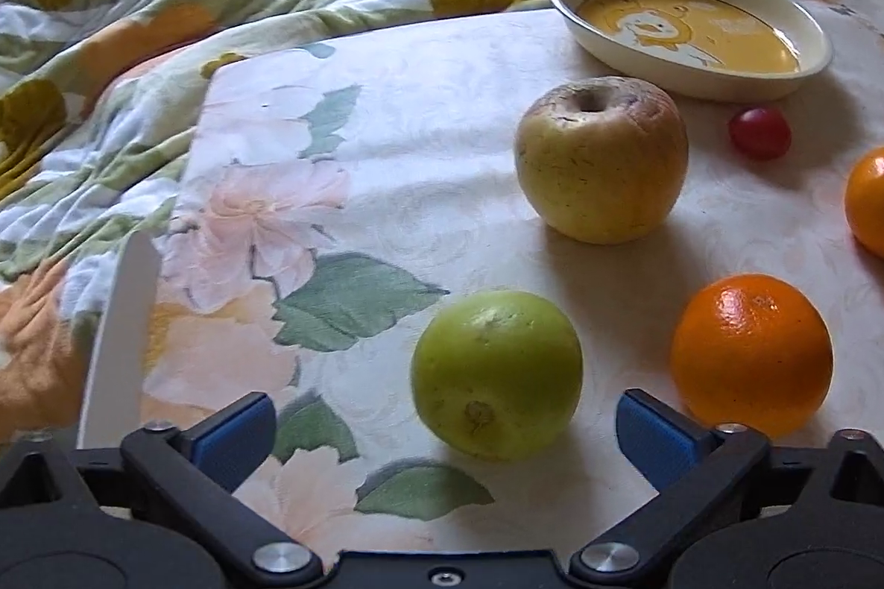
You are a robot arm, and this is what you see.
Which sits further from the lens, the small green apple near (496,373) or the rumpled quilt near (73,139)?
It would be the rumpled quilt.

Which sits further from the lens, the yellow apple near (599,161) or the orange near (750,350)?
It would be the yellow apple.

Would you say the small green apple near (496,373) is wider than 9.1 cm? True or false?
False

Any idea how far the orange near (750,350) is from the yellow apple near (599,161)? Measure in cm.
Estimated: 8.1 cm.

